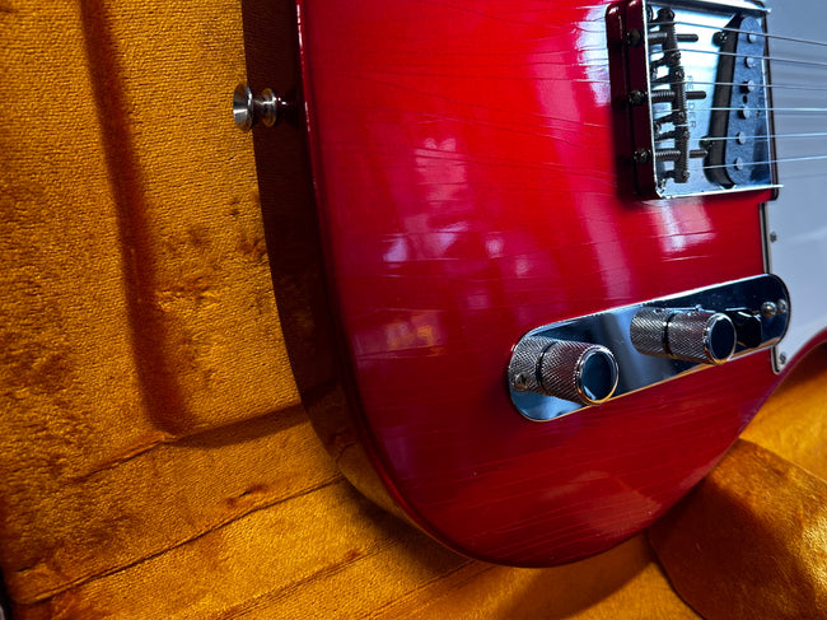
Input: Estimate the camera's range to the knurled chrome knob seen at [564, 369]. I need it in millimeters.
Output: That's 302 millimeters.
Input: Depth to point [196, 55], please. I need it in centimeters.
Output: Point [196, 55] sits about 33.6 centimeters away.
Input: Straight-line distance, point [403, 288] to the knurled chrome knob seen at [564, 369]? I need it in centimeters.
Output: ~5.1 centimeters
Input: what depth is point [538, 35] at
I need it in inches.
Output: Depth: 12.5 inches.
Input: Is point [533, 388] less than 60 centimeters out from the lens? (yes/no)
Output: yes
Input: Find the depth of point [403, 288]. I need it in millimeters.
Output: Around 291 millimeters.
